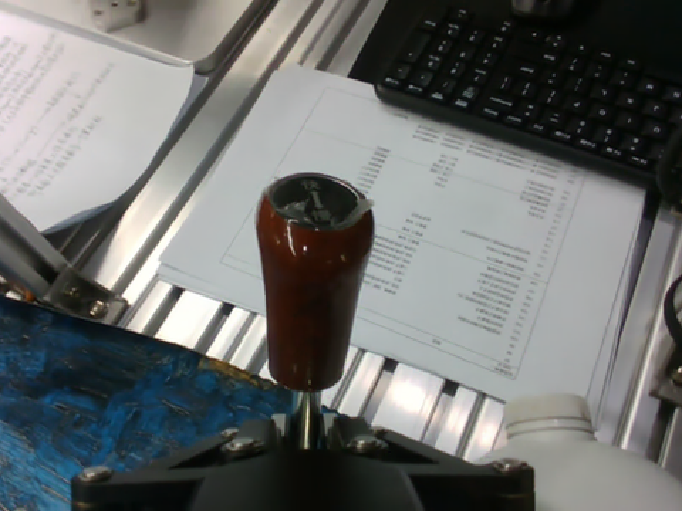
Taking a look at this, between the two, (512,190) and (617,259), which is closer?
(617,259)

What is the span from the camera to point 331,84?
0.530 m

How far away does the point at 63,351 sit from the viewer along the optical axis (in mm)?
429

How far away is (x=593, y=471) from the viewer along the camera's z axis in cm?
27.9

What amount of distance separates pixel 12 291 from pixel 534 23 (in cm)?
45.4

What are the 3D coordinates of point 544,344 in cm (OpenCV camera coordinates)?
(12.8, 5.6, 41.1)

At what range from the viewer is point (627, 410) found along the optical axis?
391 mm

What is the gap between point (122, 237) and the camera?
472mm

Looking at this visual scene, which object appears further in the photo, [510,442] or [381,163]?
[381,163]

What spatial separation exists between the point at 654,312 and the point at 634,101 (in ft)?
0.517

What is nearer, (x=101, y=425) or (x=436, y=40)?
(x=101, y=425)

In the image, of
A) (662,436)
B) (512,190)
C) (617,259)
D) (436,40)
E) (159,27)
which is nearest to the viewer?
(662,436)

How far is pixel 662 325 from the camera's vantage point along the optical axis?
0.415 metres

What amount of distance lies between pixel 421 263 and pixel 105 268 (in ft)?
0.743

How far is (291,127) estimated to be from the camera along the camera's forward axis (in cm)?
51.2

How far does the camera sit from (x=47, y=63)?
0.565m

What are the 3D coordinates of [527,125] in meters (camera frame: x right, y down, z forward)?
(0.134, -0.094, 0.469)

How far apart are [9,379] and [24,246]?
101mm

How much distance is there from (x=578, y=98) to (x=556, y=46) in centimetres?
5.5

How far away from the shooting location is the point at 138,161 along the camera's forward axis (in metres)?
0.504

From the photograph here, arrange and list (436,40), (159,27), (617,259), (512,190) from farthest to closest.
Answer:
(159,27) > (436,40) > (512,190) > (617,259)

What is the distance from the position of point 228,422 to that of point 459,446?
0.141 metres

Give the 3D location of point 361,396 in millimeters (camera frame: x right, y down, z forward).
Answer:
(13, 88, 403)
